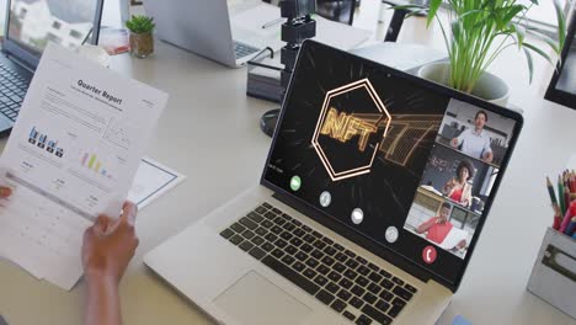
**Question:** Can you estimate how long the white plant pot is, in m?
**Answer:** 0.18 metres or so.

